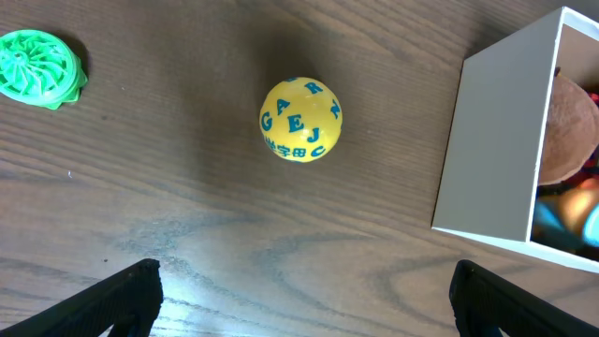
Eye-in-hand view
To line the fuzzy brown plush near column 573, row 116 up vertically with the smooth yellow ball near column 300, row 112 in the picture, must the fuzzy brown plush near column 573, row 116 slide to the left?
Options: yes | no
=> yes
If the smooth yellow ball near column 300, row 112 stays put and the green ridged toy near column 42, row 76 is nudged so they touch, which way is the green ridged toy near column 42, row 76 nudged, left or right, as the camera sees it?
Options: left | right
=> right
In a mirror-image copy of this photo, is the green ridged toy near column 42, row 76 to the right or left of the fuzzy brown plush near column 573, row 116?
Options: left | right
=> right
